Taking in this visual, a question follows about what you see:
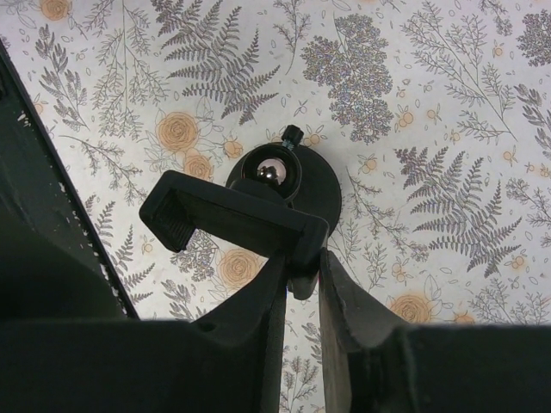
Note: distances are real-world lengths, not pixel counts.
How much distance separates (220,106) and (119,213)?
0.14 meters

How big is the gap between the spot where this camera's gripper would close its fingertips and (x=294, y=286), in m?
0.01

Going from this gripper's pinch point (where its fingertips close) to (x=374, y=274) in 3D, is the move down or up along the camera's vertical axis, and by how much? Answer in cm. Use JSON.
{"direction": "down", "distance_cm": 4.7}

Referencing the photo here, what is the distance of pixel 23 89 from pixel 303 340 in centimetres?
37.2

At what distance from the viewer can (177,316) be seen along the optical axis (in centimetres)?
36.7

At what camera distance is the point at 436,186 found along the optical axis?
1.182 ft

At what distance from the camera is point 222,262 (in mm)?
368

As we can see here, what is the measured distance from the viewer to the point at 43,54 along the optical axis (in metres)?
0.39

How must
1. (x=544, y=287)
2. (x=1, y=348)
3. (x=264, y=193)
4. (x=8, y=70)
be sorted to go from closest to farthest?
(x=1, y=348) → (x=264, y=193) → (x=544, y=287) → (x=8, y=70)

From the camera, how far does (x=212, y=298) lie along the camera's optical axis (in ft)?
1.20

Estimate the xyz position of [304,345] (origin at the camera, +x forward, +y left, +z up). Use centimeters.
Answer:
(36.0, -2.8, -13.6)

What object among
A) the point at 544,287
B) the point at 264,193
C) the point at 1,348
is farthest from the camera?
the point at 544,287

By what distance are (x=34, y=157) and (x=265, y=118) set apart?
229 millimetres

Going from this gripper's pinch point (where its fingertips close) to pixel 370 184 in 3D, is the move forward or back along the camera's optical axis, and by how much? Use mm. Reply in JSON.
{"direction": "forward", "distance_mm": 215}

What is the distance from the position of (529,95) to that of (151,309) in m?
0.44

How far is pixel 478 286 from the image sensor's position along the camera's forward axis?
354 millimetres

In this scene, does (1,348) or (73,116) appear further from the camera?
(73,116)

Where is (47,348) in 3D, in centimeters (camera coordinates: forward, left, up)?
(3.4, 2.0, -1.3)

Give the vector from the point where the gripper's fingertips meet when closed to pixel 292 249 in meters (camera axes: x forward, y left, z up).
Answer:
(0.001, 0.005, 0.003)

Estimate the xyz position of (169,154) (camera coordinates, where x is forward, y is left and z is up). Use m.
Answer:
(0.375, 0.103, 0.051)

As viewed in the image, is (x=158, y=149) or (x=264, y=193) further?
(x=158, y=149)

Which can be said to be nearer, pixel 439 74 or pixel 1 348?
pixel 1 348

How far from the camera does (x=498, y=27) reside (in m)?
0.36

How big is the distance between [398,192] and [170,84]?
24.9 cm

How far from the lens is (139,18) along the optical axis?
0.38 metres

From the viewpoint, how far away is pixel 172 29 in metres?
0.38

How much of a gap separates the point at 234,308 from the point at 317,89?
12.61 inches
